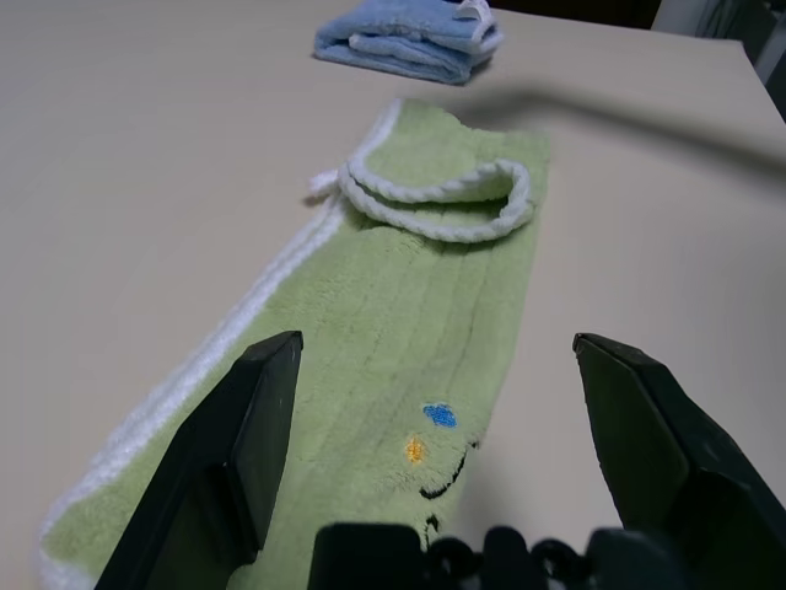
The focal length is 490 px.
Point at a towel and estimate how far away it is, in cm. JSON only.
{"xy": [430, 39], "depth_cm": 44.5}
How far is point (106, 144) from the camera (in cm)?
34.0
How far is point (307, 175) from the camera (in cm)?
32.4
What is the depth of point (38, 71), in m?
0.428
